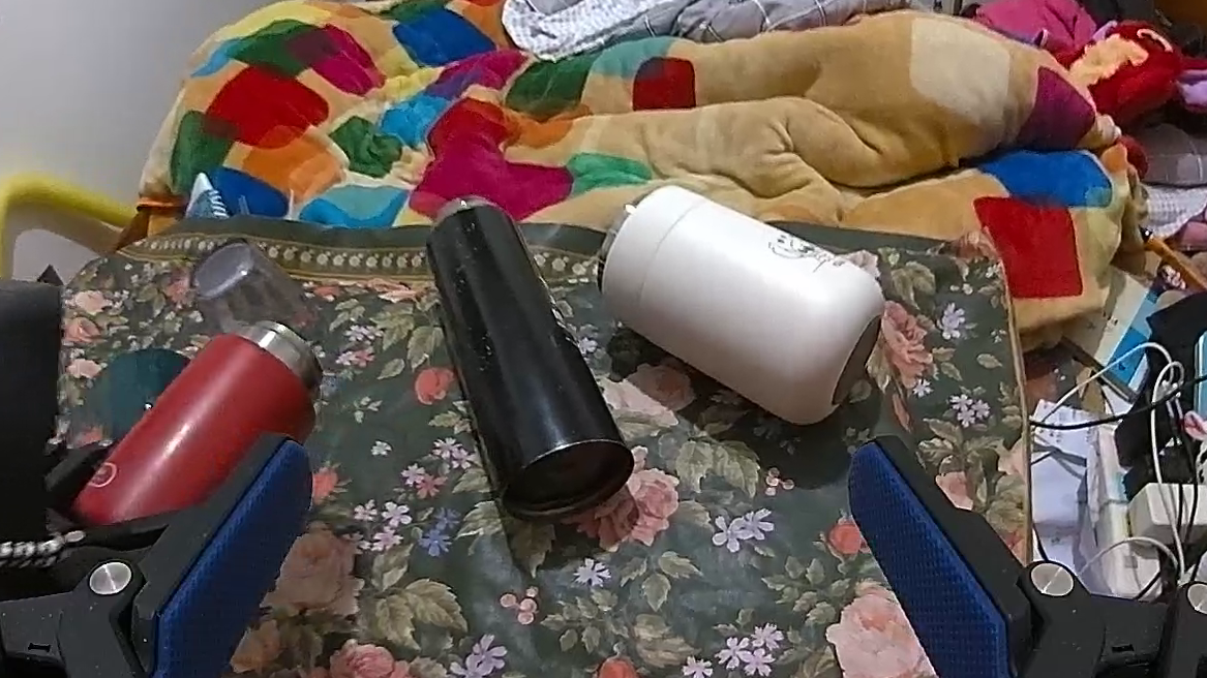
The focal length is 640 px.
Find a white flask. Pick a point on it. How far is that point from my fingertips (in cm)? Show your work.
Where the fingertips would meet: pixel (579, 440), depth ~ 12.9 cm
White flask: pixel (781, 319), depth ~ 26.6 cm
Forward = object depth - fingertip depth = 26.6 - 12.9 = 13.7 cm
Right of the fingertips ~ 8.8 cm
Down from the fingertips ~ -1.2 cm
Total distance = sqrt(forward**2 + right**2 + down**2) = sqrt(13.7**2 + 8.8**2 + (-1.2)**2) = 16.3 cm
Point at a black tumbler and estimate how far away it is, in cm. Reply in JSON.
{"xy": [551, 445], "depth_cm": 24.8}
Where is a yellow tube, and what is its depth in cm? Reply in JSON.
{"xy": [28, 189], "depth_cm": 98.7}
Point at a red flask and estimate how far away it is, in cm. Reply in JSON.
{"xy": [252, 384], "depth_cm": 21.1}
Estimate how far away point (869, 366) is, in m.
0.32
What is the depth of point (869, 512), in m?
0.11
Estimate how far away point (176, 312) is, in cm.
60.3
